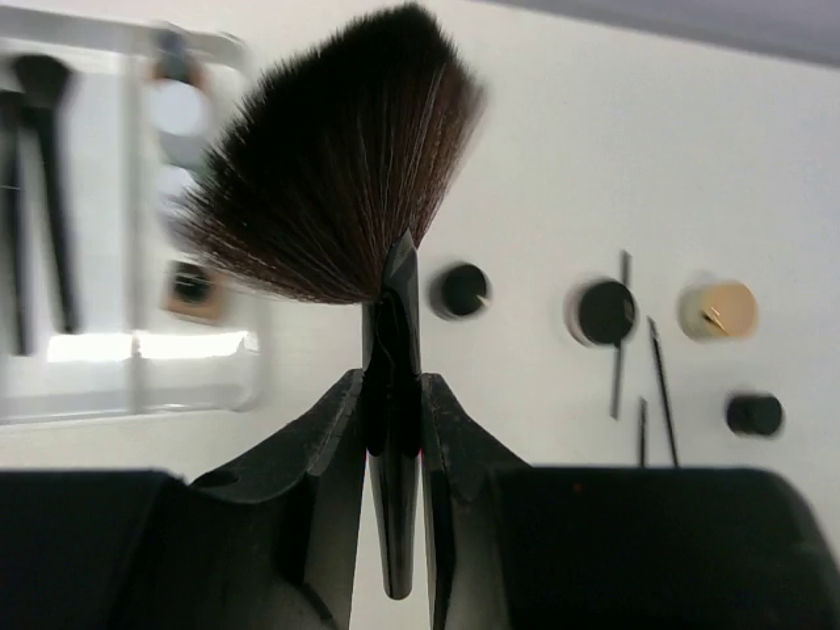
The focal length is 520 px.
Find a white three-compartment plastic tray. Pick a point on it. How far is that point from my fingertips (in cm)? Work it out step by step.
Where the fingertips would meet: pixel (395, 382), depth ≈ 14.9 cm
White three-compartment plastic tray: pixel (138, 360), depth ≈ 35.6 cm
Forward = object depth - fingertip depth = 35.6 - 14.9 = 20.7 cm
Right of the fingertips ≈ -18.8 cm
Down from the fingertips ≈ 0.9 cm
Distance = √(forward² + right² + down²) = √(20.7² + (-18.8)² + 0.9²) = 28.0 cm
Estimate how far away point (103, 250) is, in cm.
35.5
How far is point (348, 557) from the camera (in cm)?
10.3
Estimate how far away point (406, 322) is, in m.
0.132
